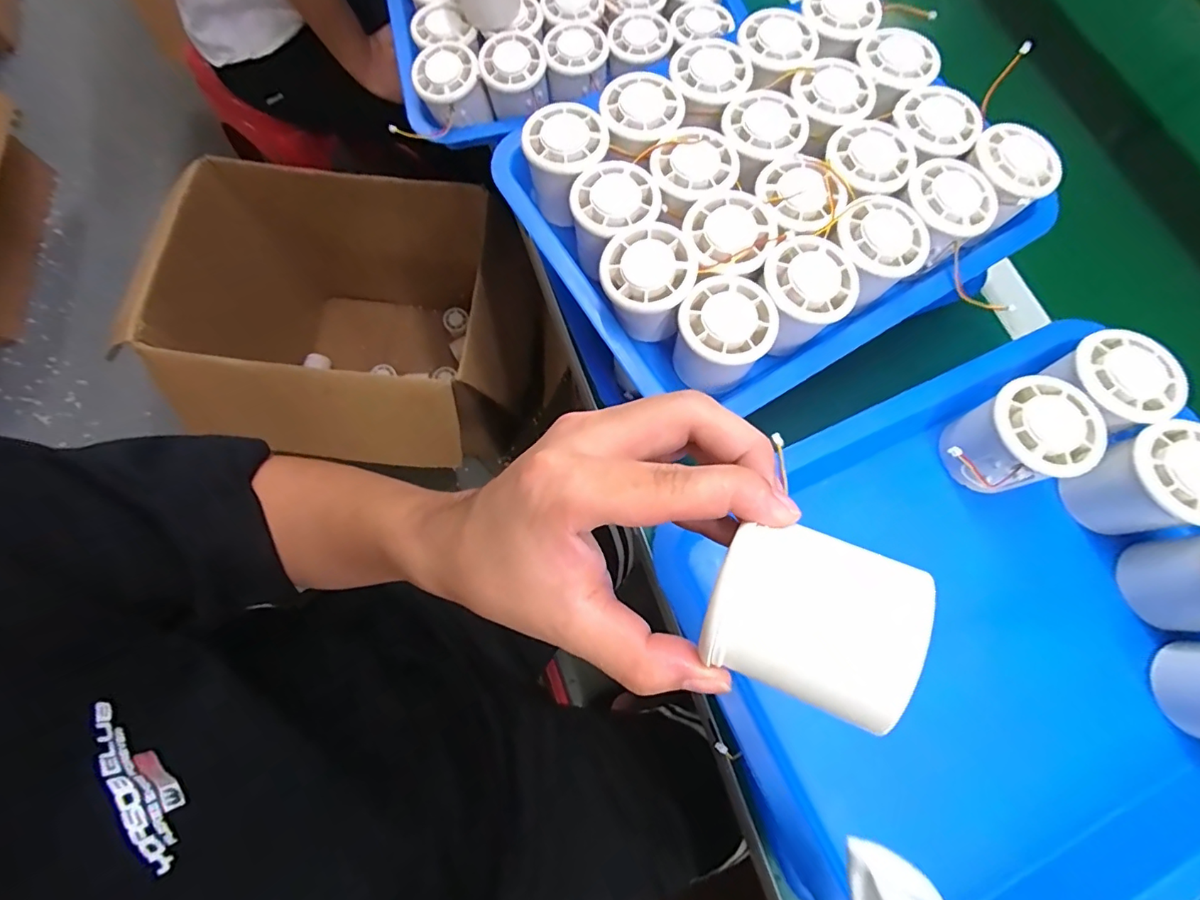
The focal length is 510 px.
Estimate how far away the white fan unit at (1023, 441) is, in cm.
29.7
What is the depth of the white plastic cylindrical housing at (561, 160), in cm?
36.2
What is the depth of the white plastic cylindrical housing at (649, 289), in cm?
31.8
